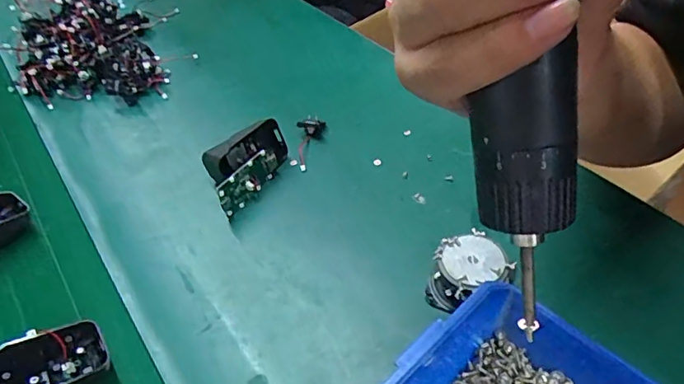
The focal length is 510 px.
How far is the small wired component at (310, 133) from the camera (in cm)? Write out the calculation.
Opposite edges: (301, 120), (305, 171)
True size ≈ 4.6 cm
Size in the image = √((305 − 301)² + (171 − 120)²) = 51 px
Distance = focal length × true size ÷ size in the image = 510 × 4.6 ÷ 51 = 46.0 cm
